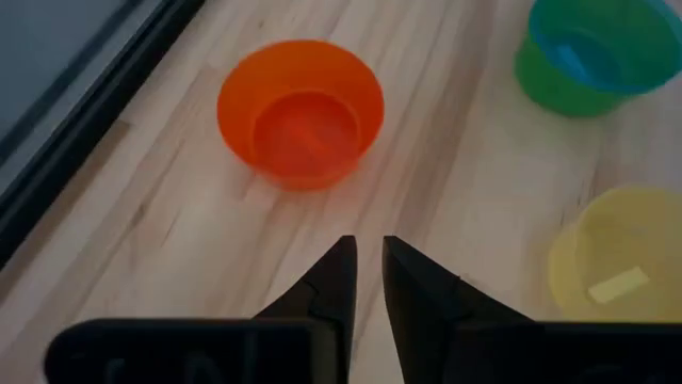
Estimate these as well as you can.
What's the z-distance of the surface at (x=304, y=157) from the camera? 28.2cm
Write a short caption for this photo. Colorful bowls beneath a robot gripper
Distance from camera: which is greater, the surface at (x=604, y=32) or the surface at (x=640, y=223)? The surface at (x=604, y=32)
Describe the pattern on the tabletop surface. Streaky light wood grain
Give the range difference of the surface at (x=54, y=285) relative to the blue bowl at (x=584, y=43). -7.7cm
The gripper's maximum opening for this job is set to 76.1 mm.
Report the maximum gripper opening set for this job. 76.1 mm
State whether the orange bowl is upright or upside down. The orange bowl is upright.
